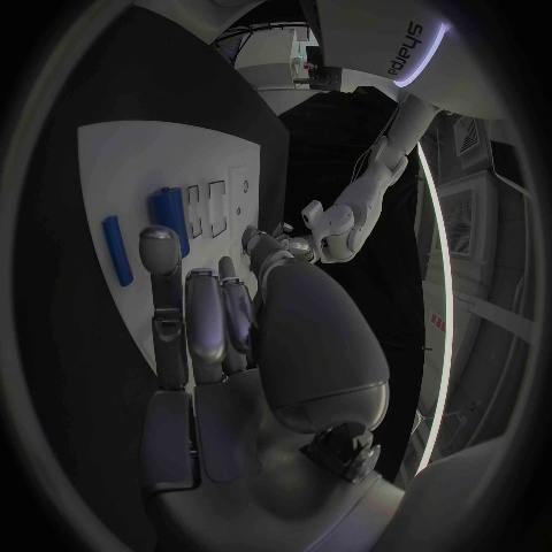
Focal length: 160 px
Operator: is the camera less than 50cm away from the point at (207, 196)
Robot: yes
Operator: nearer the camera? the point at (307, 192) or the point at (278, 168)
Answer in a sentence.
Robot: In the depth comparison of the point at (307, 192) and the point at (278, 168), the closer one is the point at (278, 168).
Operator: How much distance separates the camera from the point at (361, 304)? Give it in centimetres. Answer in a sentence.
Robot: Measured from the camera, the point at (361, 304) is 93.6cm away.
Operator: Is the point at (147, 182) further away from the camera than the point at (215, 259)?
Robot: no
